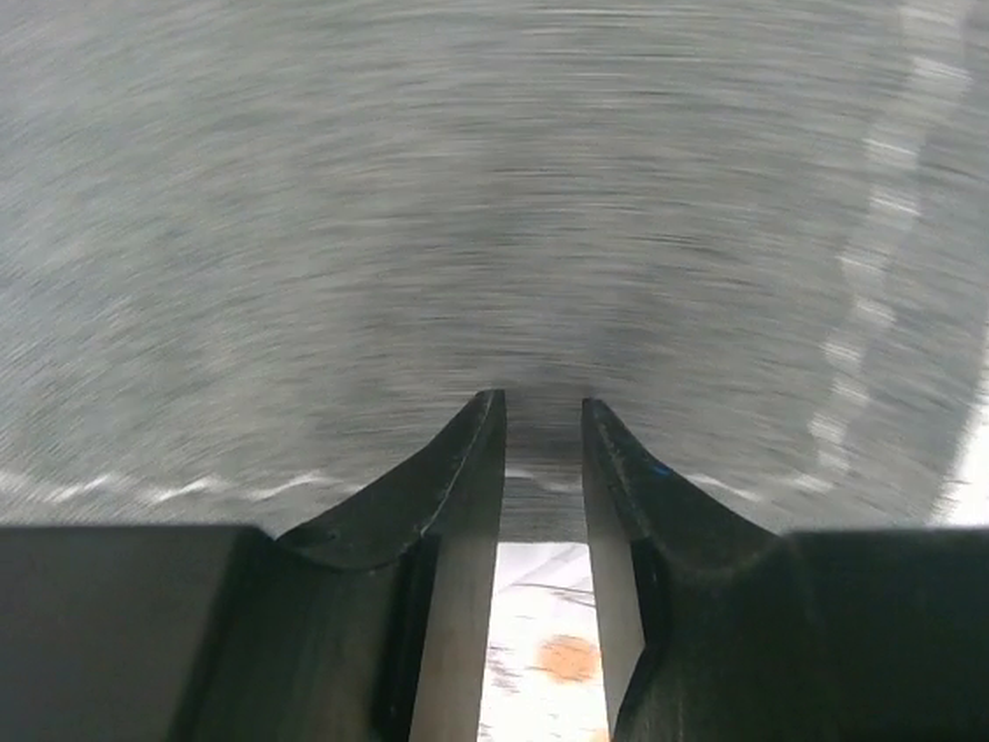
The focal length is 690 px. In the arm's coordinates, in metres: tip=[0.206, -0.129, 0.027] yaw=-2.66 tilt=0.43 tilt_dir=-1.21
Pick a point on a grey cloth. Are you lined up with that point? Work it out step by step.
Grey cloth: at (356, 164)
Spot straight below the gripper: (540, 401)
Offset right in the image ≈ -0.033 m
Offset up in the image ≈ 0.053 m
Image right, in the arm's axes = (cos(yaw), sin(yaw)) = (cos(-2.66), sin(-2.66)) = (-0.886, -0.463)
Image up, in the arm's axes = (-sin(yaw), cos(yaw)) = (0.463, -0.886)
Move = offset right × image right + offset up × image up = -0.033 × (-0.886, -0.463) + 0.053 × (0.463, -0.886) = (0.054, -0.032) m
Goal = tip + move = (0.206, -0.129) + (0.054, -0.032) = (0.260, -0.161) m
Distance to move = √(0.054² + (-0.032)²) = 0.063 m
Lined up (within 0.02 m)? 0.063 ≥ 0.02, so no
